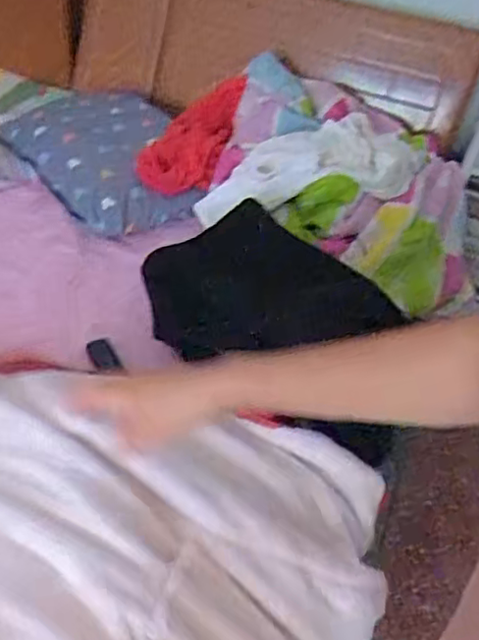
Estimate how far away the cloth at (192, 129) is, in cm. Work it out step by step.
Opposite edges: (141, 182), (246, 78)
Actual size ≈ 31.7 cm
Size in the image = √((246 - 141)² + (182 - 78)²) = 148 px
Focal length ≈ 630 px
Distance = focal length · actual size / size in the image = 630 · 31.7 / 148 = 134.9 cm
